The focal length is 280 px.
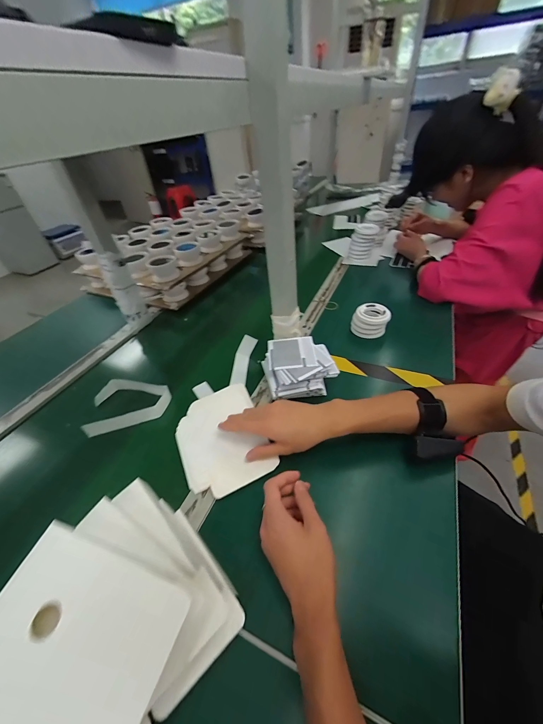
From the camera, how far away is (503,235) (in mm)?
651

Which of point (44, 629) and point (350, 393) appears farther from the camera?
point (350, 393)

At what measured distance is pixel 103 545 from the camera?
23.9 cm

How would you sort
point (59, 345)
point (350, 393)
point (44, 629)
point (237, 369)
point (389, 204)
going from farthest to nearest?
1. point (59, 345)
2. point (389, 204)
3. point (237, 369)
4. point (350, 393)
5. point (44, 629)

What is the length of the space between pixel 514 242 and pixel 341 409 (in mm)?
629

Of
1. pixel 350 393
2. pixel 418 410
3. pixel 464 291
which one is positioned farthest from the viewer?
pixel 464 291

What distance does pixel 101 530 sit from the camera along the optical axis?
263mm

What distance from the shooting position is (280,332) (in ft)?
1.850

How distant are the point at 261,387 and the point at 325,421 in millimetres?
177

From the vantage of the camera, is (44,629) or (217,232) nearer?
(44,629)

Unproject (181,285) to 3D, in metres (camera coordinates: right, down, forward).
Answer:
(-0.264, -0.226, 0.831)

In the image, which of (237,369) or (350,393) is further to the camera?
(237,369)

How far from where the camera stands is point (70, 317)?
1205 mm

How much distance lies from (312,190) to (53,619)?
1975 mm

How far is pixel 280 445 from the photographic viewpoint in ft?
1.330

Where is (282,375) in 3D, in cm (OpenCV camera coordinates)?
(1.9, 2.4, 48.8)

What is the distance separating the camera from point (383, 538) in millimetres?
446

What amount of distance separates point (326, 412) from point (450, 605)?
0.989ft

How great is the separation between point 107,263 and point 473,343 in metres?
1.040

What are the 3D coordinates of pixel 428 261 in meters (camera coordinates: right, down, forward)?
(0.427, -0.274, 0.768)

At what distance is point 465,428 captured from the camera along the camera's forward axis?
16.15 inches

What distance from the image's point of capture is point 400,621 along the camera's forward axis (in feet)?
1.229

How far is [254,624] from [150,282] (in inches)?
31.43
